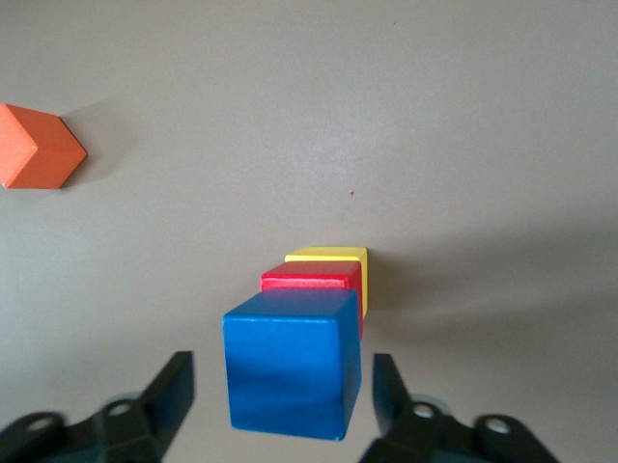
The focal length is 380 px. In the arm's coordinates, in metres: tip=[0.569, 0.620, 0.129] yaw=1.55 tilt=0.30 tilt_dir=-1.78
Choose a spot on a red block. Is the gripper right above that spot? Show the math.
Red block: pixel (296, 274)
Where the gripper would land: (286, 368)
Error right in the image ≈ -0.006 m, after correcting for the viewing angle (in raw pixels, the point is right of the landing spot)
Error up in the image ≈ 0.036 m
Image right, in the arm's axes = (cos(yaw), sin(yaw)) = (cos(1.55), sin(1.55)) = (0.021, 1.000)
Image up, in the arm's axes = (-sin(yaw), cos(yaw)) = (-1.000, 0.021)
Move = error right · image right + error up · image up = -0.006 · (0.021, 1.000) + 0.036 · (-1.000, 0.021) = (-0.036, -0.005) m
Target = tip + move = (0.569, 0.620) + (-0.036, -0.005) = (0.533, 0.615) m
Length of the move = √((-0.036)² + (-0.005)²) = 0.036 m
Lined up (within 0.02 m)? 0.036 ≥ 0.02, so no
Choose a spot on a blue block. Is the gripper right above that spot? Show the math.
Blue block: pixel (291, 340)
Where the gripper would land: (286, 368)
Error right in the image ≈ 0.010 m
Error up in the image ≈ 0.020 m
Image right, in the arm's axes = (cos(yaw), sin(yaw)) = (cos(1.55), sin(1.55)) = (0.021, 1.000)
Image up, in the arm's axes = (-sin(yaw), cos(yaw)) = (-1.000, 0.021)
Move = error right · image right + error up · image up = 0.010 · (0.021, 1.000) + 0.020 · (-1.000, 0.021) = (-0.020, 0.010) m
Target = tip + move = (0.569, 0.620) + (-0.020, 0.010) = (0.549, 0.630) m
Length of the move = √((-0.020)² + 0.010²) = 0.022 m
Lined up (within 0.02 m)? 0.022 ≥ 0.02, so no
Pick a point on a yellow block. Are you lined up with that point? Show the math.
Yellow block: pixel (321, 253)
Where the gripper would land: (286, 368)
Error right in the image ≈ -0.011 m, after correcting for the viewing angle (in raw pixels, the point is right of the landing spot)
Error up in the image ≈ 0.040 m
Image right, in the arm's axes = (cos(yaw), sin(yaw)) = (cos(1.55), sin(1.55)) = (0.021, 1.000)
Image up, in the arm's axes = (-sin(yaw), cos(yaw)) = (-1.000, 0.021)
Move = error right · image right + error up · image up = -0.011 · (0.021, 1.000) + 0.040 · (-1.000, 0.021) = (-0.040, -0.010) m
Target = tip + move = (0.569, 0.620) + (-0.040, -0.010) = (0.529, 0.610) m
Length of the move = √((-0.040)² + (-0.010)²) = 0.041 m
Lined up (within 0.02 m)? 0.041 ≥ 0.02, so no
